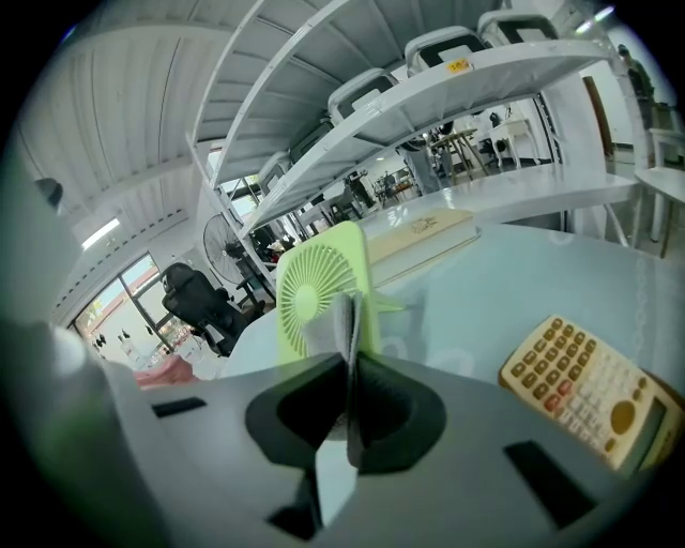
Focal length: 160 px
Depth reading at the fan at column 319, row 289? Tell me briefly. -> Maybe 0.14 m.
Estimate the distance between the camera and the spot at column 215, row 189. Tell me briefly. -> About 0.87 m.
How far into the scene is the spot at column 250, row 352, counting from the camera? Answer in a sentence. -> I'd say 0.29 m.
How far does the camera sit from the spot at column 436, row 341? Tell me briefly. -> Depth: 0.14 m.
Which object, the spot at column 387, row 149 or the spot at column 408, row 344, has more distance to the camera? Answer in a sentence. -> My answer is the spot at column 387, row 149.
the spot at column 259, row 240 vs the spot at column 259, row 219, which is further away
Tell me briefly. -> Looks like the spot at column 259, row 240.
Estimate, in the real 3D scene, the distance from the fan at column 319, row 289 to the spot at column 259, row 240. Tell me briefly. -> Around 4.64 m, point to point.
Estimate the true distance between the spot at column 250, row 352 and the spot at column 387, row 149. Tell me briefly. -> About 1.13 m apart.
